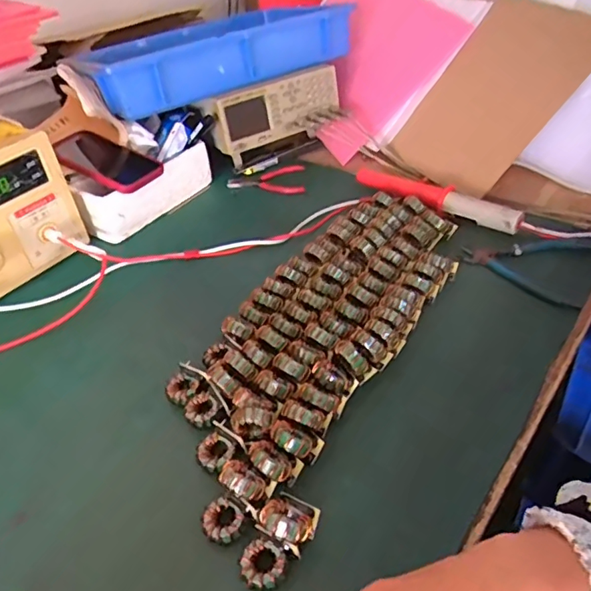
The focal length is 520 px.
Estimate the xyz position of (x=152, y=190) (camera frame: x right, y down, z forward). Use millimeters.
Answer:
(-201, -147, 729)

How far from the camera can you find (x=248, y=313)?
1.783 ft

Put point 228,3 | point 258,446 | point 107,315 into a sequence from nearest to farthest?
point 258,446 → point 107,315 → point 228,3

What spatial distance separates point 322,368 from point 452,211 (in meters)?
0.321

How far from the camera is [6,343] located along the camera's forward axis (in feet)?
1.879

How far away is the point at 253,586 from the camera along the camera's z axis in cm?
36.2

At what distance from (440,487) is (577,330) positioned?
23.3 centimetres

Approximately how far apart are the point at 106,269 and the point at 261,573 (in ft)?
1.377

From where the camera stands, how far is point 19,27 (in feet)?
2.610

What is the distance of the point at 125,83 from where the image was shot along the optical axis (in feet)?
2.271

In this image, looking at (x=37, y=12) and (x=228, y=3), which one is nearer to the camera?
(x=37, y=12)

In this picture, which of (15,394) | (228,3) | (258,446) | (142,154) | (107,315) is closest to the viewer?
(258,446)

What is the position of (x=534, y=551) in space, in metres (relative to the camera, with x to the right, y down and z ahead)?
(0.137, 0.146, 0.298)

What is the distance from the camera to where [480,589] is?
10.74 inches

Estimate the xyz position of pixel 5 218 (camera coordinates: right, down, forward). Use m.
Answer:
(-0.342, -0.090, 0.615)

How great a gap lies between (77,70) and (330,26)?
15.13 inches

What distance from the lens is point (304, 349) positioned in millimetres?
494

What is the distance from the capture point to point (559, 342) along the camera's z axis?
1.715 feet

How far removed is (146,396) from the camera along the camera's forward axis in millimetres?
503

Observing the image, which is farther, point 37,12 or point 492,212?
point 37,12

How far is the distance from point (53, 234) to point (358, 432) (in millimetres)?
456

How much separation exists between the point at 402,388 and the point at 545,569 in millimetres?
221

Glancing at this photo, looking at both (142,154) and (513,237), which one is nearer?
(513,237)
